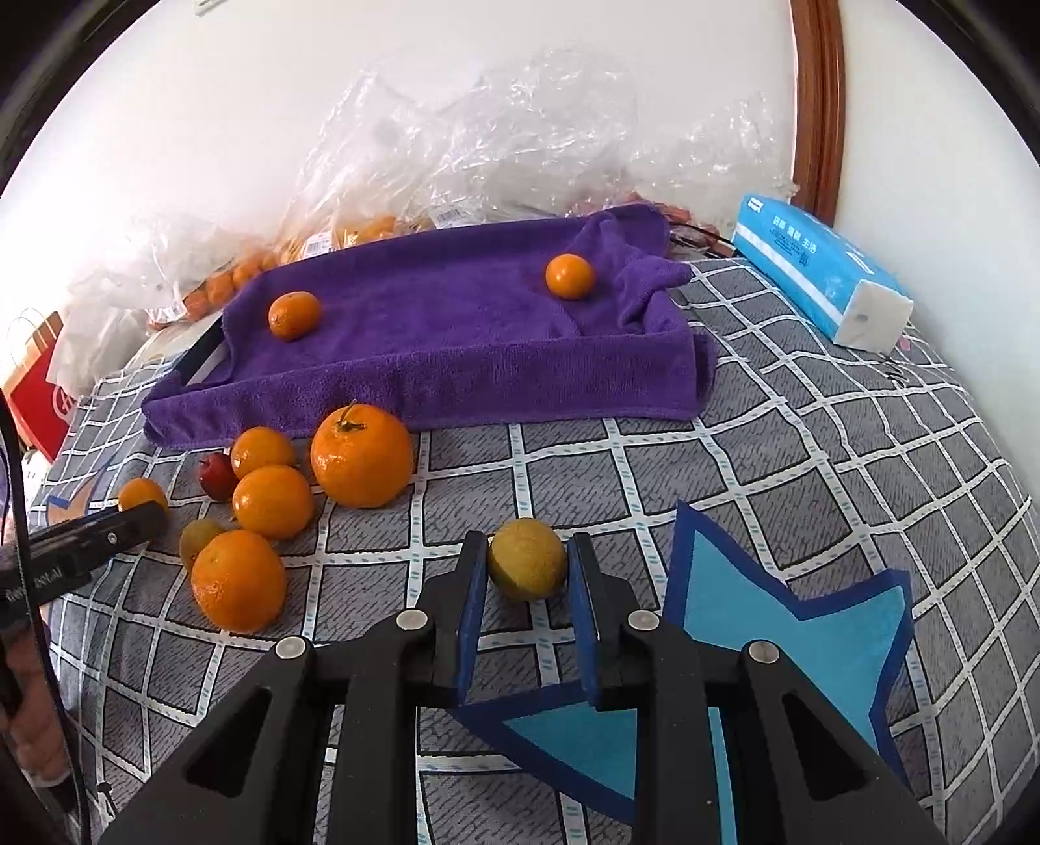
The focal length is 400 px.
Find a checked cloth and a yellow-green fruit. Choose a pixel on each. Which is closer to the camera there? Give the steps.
Checked cloth: at (812, 455), depth ≈ 13.7 cm
Yellow-green fruit: at (526, 557), depth ≈ 10.6 cm
Depths: 10.6 < 13.7
Closer: yellow-green fruit
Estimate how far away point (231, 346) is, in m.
0.23
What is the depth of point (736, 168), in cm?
31.2
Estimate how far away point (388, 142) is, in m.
0.32
